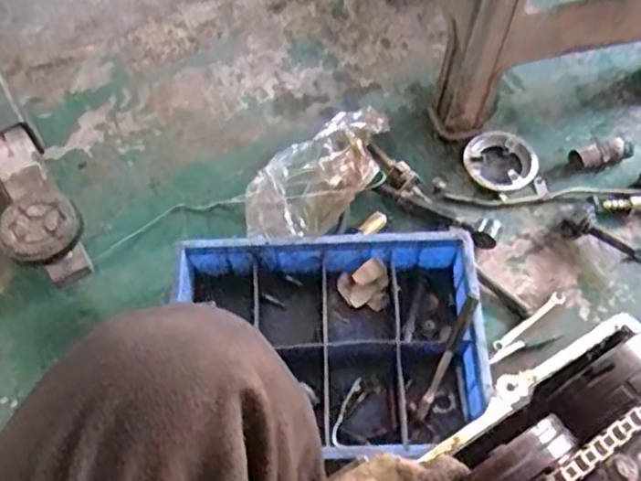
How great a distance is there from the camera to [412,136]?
120.7 centimetres

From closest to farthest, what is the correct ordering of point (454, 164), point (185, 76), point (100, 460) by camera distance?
point (100, 460) → point (454, 164) → point (185, 76)

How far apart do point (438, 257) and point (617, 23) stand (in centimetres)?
48.0

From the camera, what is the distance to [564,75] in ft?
4.173

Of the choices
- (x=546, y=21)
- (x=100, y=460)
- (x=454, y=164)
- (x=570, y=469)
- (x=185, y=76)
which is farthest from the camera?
(x=185, y=76)

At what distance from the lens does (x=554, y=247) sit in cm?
109.3

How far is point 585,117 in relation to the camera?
1.239 meters

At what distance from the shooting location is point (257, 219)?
3.628ft

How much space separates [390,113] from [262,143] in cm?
24.3

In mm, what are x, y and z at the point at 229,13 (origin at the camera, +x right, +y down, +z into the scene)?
(-190, -474, 1402)

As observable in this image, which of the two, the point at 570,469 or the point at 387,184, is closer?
the point at 570,469

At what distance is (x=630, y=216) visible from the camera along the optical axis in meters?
1.117

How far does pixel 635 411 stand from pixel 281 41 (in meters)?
1.109

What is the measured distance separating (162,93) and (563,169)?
0.765m

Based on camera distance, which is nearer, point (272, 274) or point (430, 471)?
point (430, 471)

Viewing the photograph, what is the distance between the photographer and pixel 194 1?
1425 millimetres

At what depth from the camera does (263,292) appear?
3.444 feet

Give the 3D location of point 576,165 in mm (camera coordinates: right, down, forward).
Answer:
(452, -131, 1186)

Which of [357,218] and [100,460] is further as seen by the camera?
[357,218]

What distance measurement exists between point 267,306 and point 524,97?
63.6 cm

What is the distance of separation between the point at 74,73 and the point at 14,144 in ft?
0.872

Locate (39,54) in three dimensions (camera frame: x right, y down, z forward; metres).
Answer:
(-0.540, -0.358, 1.292)

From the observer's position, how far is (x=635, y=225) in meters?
1.113
